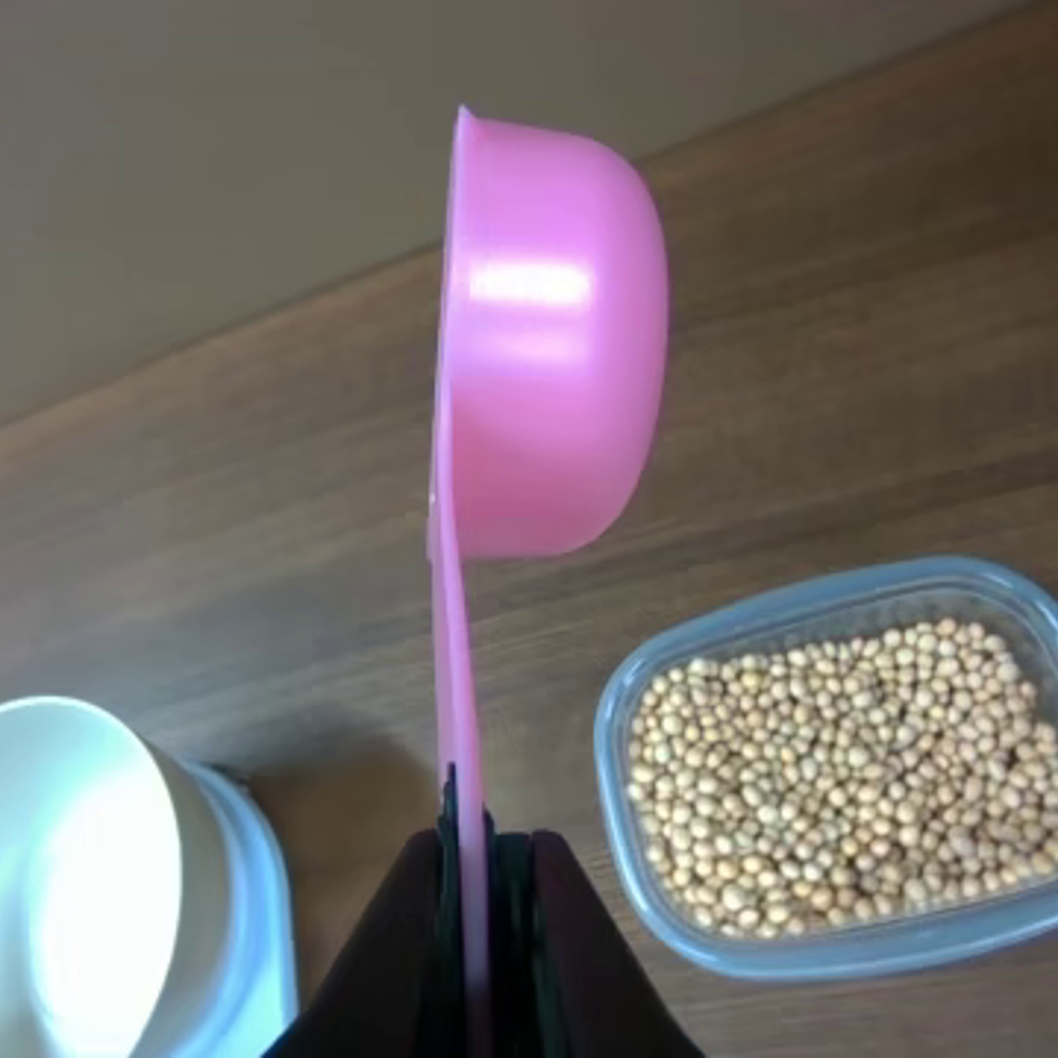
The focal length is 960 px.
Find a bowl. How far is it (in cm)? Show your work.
Location: (847, 603)
Edge pixels: (820, 580), (916, 968)
Apparent span = sqrt((916 - 820)^2 + (968 - 580)^2) = 400 px
Physical span ≈ 12.3 cm
Distance from the camera = focal length * physical span / apparent span = 960 * 12.3 / 400 = 29.5 cm
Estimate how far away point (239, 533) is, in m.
0.53
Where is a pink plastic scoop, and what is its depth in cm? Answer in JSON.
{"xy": [553, 283], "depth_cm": 10.6}
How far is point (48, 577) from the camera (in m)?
0.56
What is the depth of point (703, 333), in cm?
47.0
